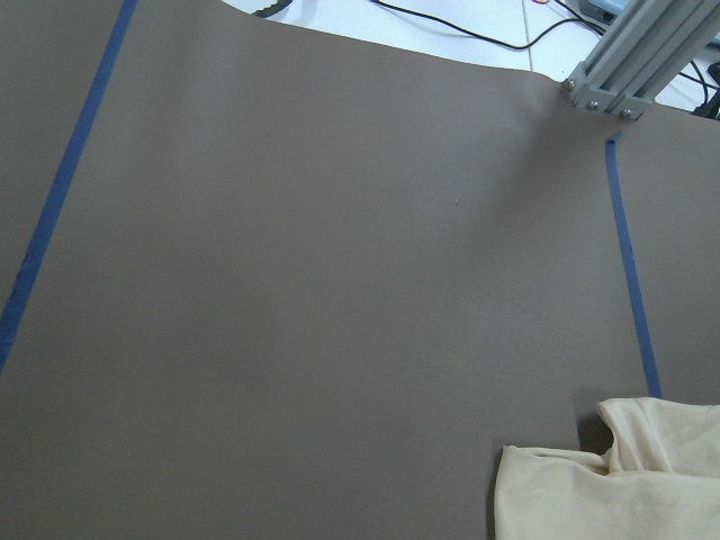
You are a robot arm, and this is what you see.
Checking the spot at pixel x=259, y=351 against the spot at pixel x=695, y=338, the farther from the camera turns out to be the spot at pixel x=695, y=338.
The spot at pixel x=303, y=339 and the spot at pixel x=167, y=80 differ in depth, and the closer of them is the spot at pixel x=303, y=339.
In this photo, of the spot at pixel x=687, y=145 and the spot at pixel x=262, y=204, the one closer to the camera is the spot at pixel x=262, y=204.
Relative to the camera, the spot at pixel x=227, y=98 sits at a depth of 15.0 inches.
